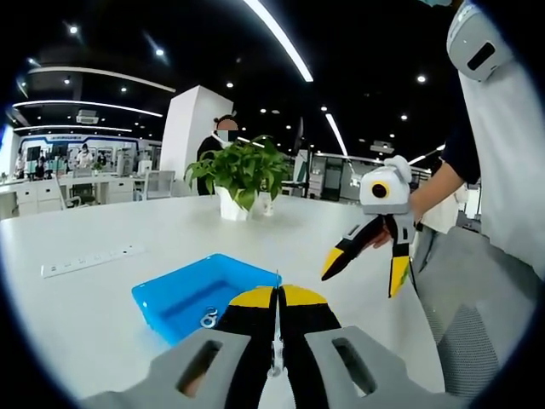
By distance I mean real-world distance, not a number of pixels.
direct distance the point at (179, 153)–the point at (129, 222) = 9.6 feet
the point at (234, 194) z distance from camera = 2.0 feet
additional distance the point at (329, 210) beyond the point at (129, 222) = 2.6 feet
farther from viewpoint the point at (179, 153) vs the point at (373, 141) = the point at (373, 141)
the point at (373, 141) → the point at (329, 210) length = 16.5 feet
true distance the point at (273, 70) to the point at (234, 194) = 9.8 feet
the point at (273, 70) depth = 8.1 feet
